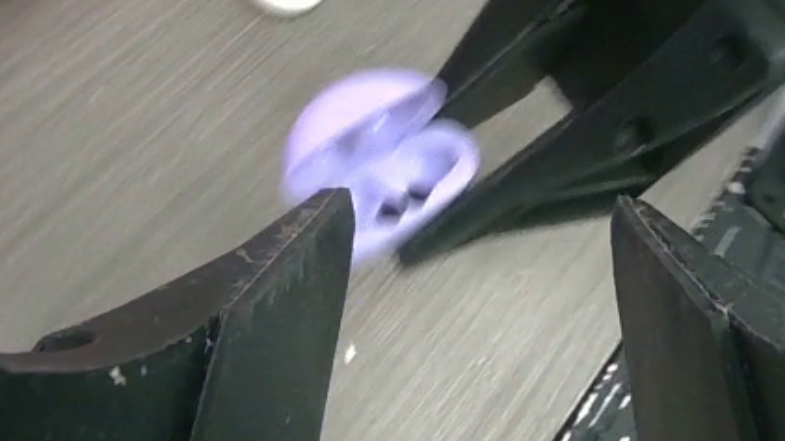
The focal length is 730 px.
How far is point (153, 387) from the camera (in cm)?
6.1
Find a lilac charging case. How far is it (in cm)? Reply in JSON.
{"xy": [367, 138], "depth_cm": 18.7}
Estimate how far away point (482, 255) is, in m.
0.417
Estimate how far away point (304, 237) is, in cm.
11.4
